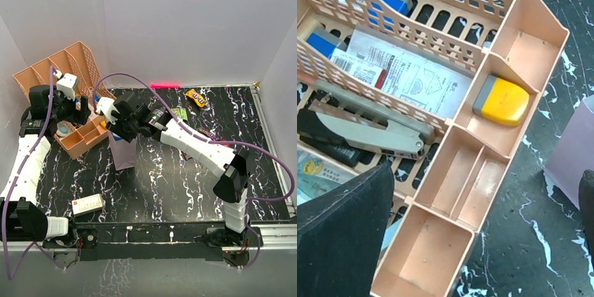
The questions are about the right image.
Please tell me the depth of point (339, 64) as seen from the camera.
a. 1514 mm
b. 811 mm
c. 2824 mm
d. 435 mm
d.
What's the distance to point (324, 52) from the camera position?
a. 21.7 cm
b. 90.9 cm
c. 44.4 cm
c.
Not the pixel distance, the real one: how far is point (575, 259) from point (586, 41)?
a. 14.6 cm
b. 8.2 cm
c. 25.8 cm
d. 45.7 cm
c.
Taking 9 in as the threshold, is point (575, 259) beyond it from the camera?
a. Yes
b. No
a.
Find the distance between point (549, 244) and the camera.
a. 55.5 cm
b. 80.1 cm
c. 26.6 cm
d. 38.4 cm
d.
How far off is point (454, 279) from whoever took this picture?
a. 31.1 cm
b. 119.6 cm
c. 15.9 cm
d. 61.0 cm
a.
